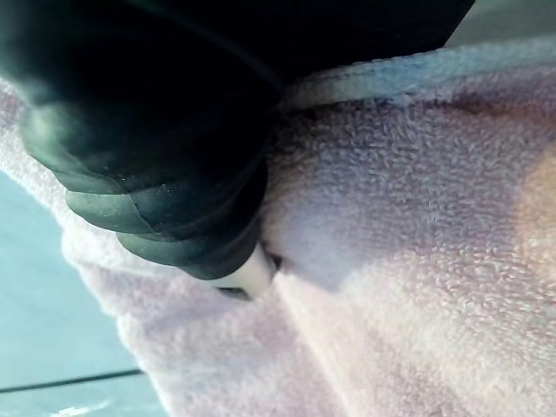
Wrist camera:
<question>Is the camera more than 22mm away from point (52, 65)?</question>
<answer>yep</answer>
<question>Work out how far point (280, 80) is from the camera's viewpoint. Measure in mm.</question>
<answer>66mm</answer>
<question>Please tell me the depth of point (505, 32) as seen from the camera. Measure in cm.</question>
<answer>7.9cm</answer>
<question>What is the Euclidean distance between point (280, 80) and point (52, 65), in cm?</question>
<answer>4.6cm</answer>
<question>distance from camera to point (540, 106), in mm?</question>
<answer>78mm</answer>
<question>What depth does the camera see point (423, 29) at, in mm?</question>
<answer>66mm</answer>
